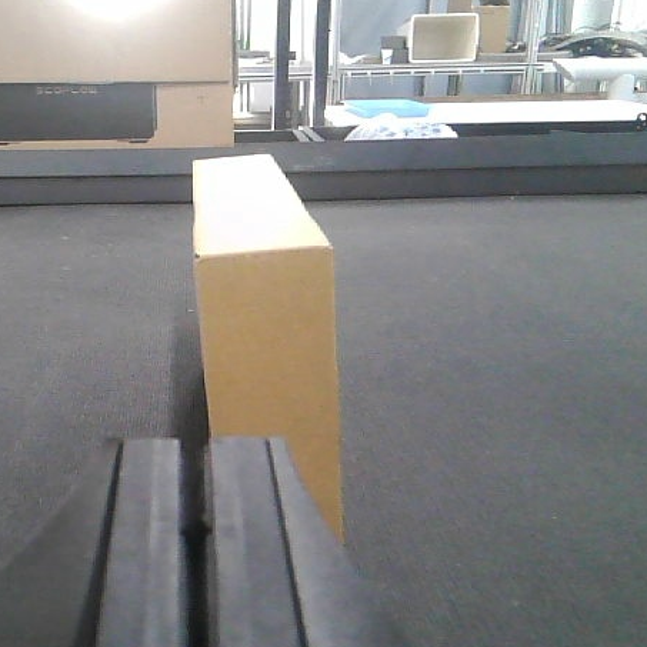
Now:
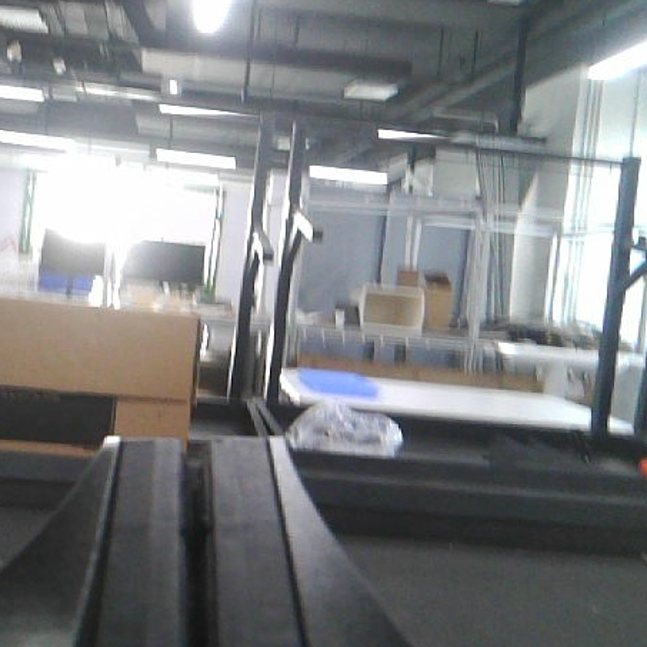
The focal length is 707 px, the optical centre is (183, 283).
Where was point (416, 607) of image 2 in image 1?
[477, 236]
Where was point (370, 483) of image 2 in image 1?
[427, 143]
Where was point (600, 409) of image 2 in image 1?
out of view
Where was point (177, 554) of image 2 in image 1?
on the gripper
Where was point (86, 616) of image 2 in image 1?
on the gripper
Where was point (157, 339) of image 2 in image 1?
[192, 14]
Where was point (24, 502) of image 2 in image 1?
[79, 197]
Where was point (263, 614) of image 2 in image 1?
on the gripper
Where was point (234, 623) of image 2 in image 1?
on the gripper
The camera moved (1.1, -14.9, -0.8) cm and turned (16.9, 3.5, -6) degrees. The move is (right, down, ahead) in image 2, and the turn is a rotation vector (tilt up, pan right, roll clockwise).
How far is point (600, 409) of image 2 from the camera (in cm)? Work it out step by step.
Match in image 1: out of view, so can't triangulate
Depth ≈ 210.7 cm
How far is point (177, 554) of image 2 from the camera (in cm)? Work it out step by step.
Match in image 1: it moves with the camera, so can't triangulate
Depth ≈ 8.2 cm
